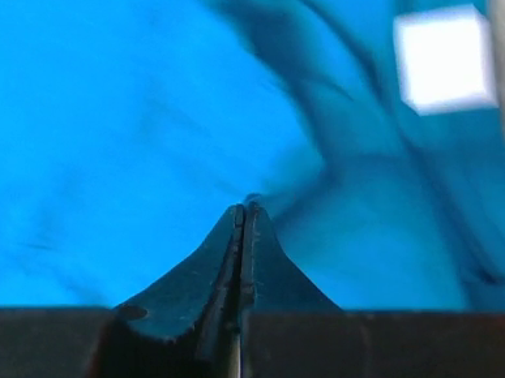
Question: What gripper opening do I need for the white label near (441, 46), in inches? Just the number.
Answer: 1.1

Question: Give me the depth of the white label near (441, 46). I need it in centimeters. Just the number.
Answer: 15.2

